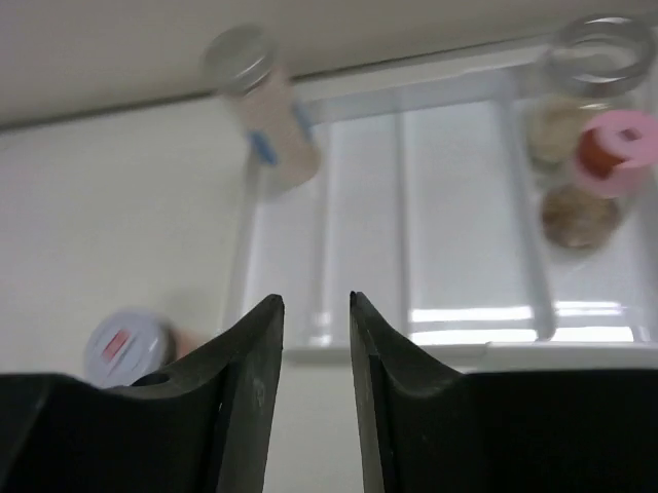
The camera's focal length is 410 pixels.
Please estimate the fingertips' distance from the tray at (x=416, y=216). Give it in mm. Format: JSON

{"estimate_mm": 247}

